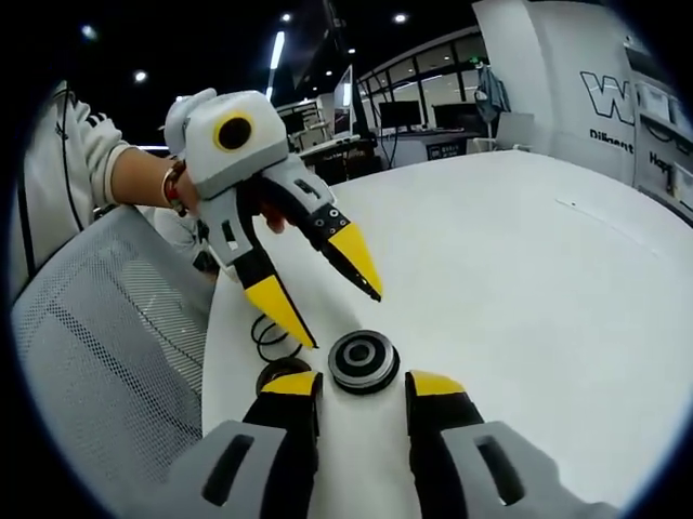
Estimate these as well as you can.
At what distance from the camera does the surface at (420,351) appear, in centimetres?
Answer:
approximately 14.6 cm
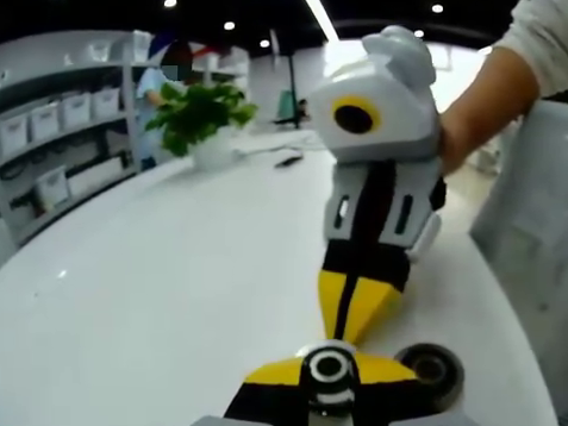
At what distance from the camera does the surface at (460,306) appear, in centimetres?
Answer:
approximately 14.7 cm
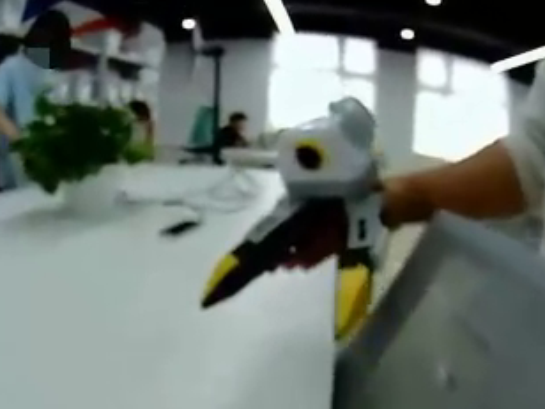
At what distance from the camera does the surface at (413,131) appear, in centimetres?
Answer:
approximately 499.9 cm
